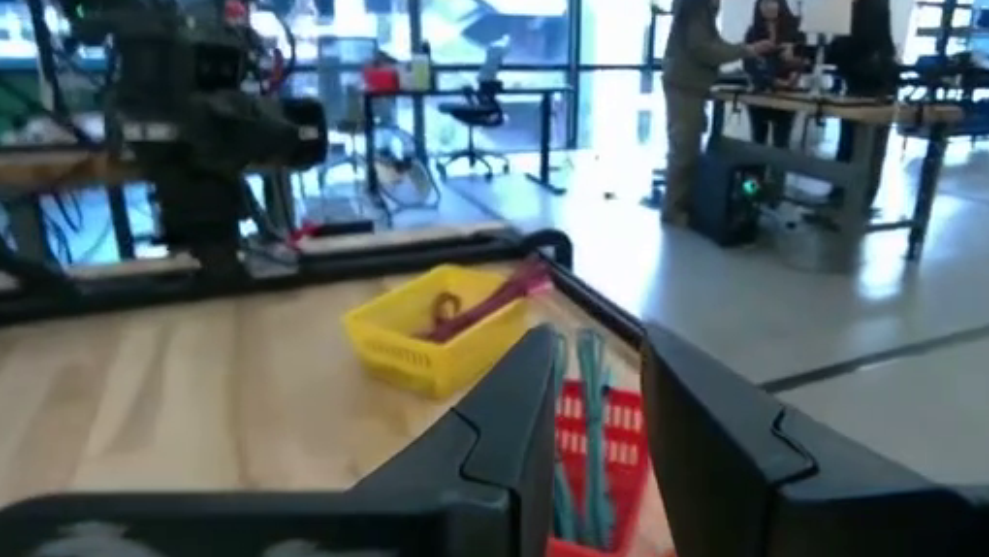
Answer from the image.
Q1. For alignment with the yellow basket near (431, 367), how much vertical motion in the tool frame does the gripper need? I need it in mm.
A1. down: 202

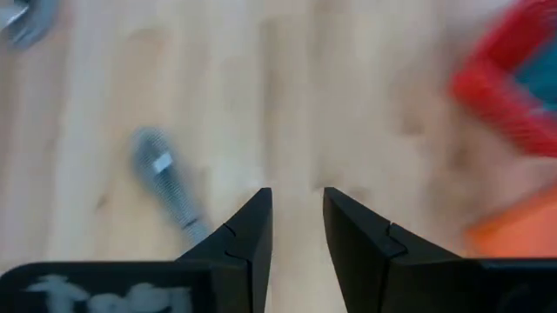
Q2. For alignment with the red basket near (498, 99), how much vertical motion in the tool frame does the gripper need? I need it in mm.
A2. up: 23

